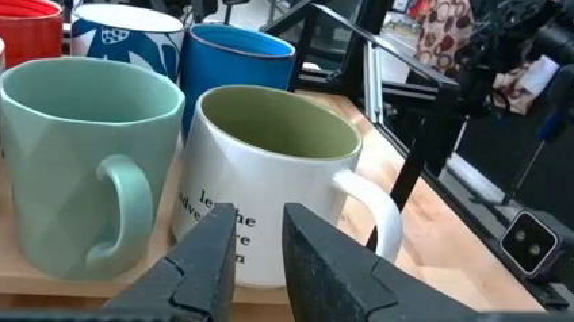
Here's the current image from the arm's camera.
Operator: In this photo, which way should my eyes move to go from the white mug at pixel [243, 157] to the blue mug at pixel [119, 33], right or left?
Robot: left
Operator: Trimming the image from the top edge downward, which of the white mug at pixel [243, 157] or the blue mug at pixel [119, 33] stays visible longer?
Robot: the white mug
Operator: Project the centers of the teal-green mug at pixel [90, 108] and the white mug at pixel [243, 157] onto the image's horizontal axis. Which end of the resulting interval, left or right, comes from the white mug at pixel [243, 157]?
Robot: right
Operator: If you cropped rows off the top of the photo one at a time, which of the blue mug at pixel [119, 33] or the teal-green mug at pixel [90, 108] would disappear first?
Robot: the blue mug
